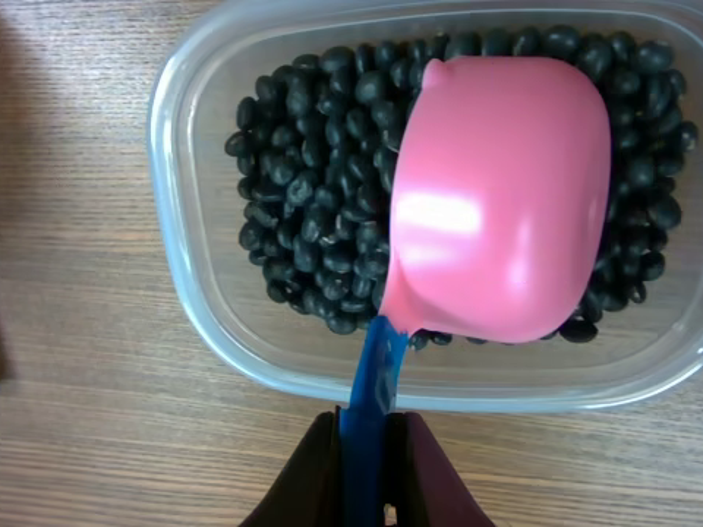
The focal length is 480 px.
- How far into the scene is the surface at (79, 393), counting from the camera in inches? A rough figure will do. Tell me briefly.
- Around 11 inches.
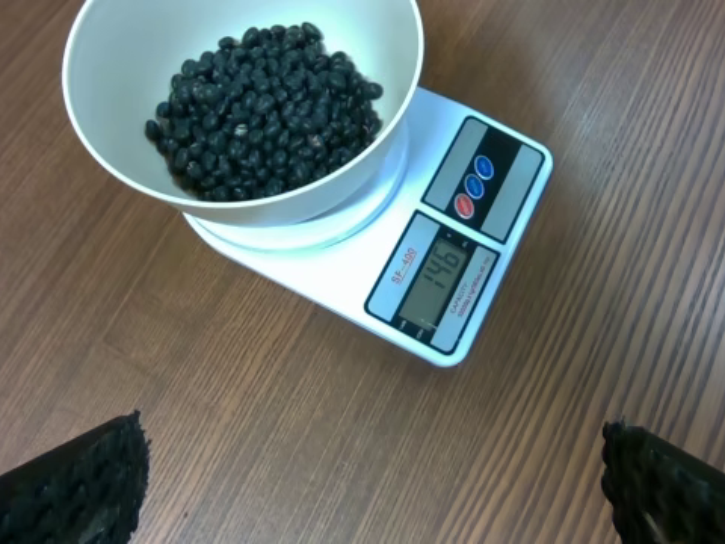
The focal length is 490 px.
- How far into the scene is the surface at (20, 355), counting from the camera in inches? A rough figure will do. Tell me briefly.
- Around 12 inches.
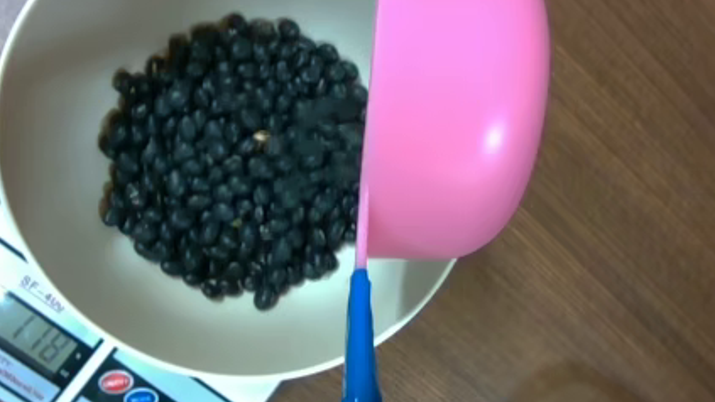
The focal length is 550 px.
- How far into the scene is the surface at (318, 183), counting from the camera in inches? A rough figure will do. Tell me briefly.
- Around 10 inches.
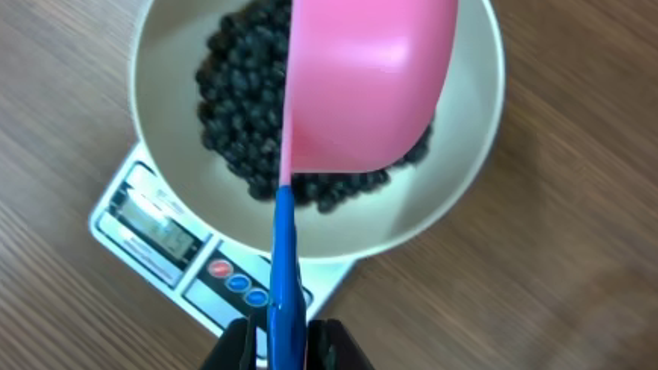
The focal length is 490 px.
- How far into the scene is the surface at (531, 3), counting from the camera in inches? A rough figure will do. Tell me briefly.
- Around 12 inches.
